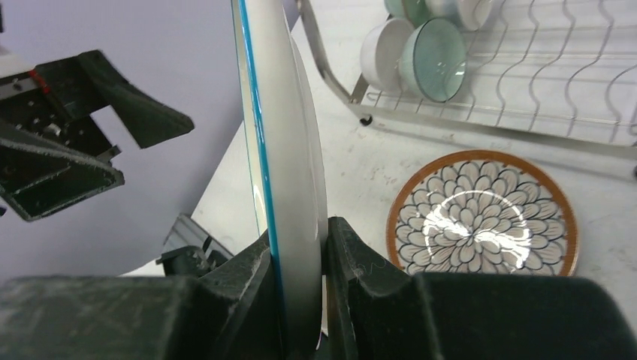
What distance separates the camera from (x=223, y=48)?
2.556ft

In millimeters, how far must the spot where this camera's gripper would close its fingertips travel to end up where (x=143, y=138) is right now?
248

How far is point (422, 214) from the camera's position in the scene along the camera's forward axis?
439 millimetres

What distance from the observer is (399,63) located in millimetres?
475

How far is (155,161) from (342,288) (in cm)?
78.3

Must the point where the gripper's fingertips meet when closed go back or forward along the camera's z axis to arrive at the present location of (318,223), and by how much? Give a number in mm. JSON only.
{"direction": "back", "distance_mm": 50}

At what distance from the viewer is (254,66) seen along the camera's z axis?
0.089 meters

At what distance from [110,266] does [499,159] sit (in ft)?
2.690

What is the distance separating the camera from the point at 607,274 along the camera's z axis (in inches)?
13.25

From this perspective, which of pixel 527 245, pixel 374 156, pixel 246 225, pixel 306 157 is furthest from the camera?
pixel 246 225

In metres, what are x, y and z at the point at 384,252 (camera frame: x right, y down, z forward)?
(0.103, 0.109, 0.486)

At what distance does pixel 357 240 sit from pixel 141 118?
281 millimetres

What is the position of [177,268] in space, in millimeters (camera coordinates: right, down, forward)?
(-224, 144, 526)

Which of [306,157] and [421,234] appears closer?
[306,157]

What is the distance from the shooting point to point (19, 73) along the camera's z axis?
0.261 m

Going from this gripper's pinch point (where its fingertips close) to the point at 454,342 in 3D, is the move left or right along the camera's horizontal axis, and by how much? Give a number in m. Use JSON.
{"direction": "right", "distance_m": 0.016}

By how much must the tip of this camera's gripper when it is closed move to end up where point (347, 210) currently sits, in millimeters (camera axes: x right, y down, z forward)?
(56, 34, 403)

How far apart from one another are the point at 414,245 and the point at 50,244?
70.9 cm

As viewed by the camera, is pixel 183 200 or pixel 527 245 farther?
pixel 183 200

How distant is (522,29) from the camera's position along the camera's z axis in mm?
486

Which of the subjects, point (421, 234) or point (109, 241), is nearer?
point (421, 234)

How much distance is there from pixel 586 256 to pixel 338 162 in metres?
0.374

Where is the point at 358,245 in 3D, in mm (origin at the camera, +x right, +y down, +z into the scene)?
(13, 21, 102)

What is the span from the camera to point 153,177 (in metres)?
0.759

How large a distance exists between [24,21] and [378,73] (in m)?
0.588

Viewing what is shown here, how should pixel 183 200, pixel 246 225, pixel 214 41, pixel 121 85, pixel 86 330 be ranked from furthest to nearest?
pixel 183 200, pixel 214 41, pixel 246 225, pixel 121 85, pixel 86 330

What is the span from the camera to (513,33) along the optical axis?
0.492 metres
